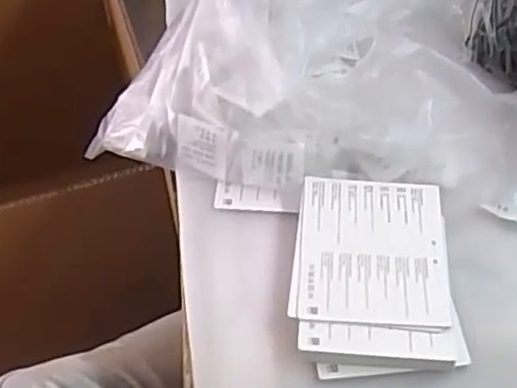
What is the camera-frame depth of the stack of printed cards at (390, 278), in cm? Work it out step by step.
Edges: (375, 181), (375, 376)
Physical size across the view ≈ 12.0 cm
Apparent size = 376 - 181 = 195 px
Focal length ≈ 680 px
Depth = focal length * physical size / apparent size = 680 * 12.0 / 195 = 41.8 cm
